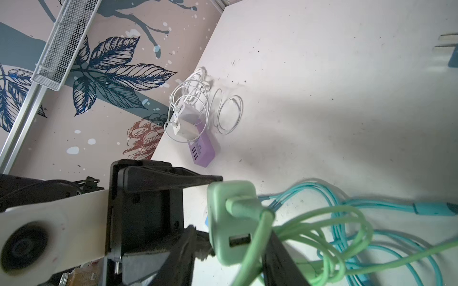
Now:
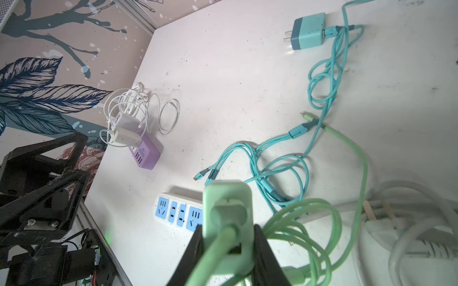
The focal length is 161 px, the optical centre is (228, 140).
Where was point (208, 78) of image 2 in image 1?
[284, 80]
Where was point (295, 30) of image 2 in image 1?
out of view
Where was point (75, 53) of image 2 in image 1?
[150, 32]
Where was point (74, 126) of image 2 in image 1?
[143, 102]
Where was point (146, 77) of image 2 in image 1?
[210, 62]
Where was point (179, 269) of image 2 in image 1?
on the gripper
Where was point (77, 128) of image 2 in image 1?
[145, 104]
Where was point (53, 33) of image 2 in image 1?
[135, 12]
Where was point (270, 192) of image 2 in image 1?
[360, 277]
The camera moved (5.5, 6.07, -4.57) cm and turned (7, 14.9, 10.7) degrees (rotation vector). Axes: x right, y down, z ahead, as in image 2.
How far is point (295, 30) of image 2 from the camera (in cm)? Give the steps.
In image 1: out of view, so can't triangulate
Estimated depth ≈ 26.2 cm
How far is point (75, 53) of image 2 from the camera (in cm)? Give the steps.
In image 1: (150, 32)
Lens distortion: small, but non-square pixels can throw off triangulation
Estimated depth ≈ 56.1 cm
